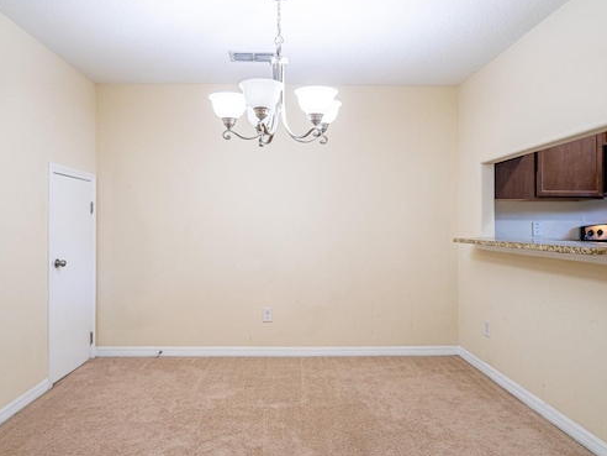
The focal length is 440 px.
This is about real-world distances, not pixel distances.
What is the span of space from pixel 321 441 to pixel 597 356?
4.88 ft

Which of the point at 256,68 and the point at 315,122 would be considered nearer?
the point at 315,122

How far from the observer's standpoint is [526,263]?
295 centimetres

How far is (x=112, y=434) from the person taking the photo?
8.02ft

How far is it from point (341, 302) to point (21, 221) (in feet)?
8.38

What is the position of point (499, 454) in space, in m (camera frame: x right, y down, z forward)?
(0.99, 1.15, 2.28)

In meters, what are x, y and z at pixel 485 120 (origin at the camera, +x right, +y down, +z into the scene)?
(1.43, -0.84, 3.47)

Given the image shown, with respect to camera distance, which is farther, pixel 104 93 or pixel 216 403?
pixel 104 93

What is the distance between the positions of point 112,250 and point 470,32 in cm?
330

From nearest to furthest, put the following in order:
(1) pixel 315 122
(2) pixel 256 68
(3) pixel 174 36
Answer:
(1) pixel 315 122, (3) pixel 174 36, (2) pixel 256 68

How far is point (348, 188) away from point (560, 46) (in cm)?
190

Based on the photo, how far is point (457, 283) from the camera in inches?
158

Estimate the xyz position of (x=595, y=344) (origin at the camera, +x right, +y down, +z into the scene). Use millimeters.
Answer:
(1497, 595, 2301)

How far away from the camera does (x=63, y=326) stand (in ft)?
10.8

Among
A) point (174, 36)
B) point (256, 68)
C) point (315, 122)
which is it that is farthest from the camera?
point (256, 68)

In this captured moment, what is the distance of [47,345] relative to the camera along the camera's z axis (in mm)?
3077

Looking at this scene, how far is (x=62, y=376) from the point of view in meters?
3.29

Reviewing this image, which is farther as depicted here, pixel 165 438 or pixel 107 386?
pixel 107 386

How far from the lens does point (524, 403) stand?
2893 millimetres

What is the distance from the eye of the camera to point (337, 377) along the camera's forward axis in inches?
133

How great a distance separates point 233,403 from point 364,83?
280cm

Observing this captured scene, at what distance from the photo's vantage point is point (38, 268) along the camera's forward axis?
294 centimetres

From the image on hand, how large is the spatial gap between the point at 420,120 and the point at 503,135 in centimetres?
94
